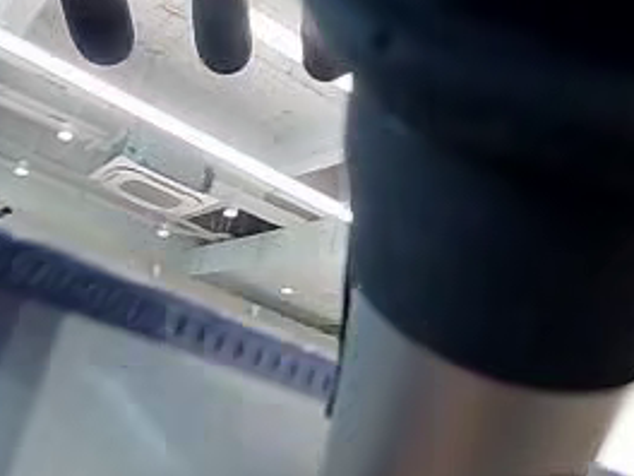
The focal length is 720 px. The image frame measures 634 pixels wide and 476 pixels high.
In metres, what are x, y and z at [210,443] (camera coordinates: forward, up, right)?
(0.091, -0.025, -0.013)

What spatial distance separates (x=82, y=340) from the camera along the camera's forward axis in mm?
88

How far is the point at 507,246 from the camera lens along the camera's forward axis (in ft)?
0.184

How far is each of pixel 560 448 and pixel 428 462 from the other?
0.47 inches

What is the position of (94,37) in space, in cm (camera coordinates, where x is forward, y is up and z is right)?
(18.2, 5.1, -5.6)

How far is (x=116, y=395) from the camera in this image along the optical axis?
0.292ft

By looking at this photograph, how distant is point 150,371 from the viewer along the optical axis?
92mm

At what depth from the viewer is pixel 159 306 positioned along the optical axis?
9.4 cm

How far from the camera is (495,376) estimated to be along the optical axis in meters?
0.063

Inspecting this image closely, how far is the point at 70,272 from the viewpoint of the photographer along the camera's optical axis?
0.282 ft

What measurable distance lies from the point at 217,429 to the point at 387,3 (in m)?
0.060

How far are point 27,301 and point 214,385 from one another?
1.02 inches

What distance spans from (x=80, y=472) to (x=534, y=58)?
0.064 metres

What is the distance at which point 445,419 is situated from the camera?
0.066 meters

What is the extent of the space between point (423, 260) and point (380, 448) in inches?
0.87

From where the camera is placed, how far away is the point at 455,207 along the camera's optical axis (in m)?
0.056

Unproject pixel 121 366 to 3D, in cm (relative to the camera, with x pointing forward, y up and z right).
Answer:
(9.0, -1.6, -2.4)
